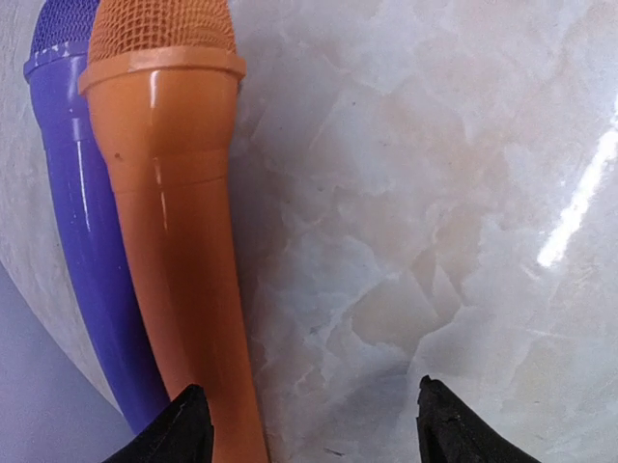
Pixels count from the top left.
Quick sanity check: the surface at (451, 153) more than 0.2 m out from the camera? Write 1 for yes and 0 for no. 0
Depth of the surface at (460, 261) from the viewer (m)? 0.093
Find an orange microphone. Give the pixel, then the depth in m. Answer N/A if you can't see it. (175, 242), 0.086 m
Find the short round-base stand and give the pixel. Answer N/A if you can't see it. N/A
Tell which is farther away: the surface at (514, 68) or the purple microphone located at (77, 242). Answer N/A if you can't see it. purple microphone located at (77, 242)
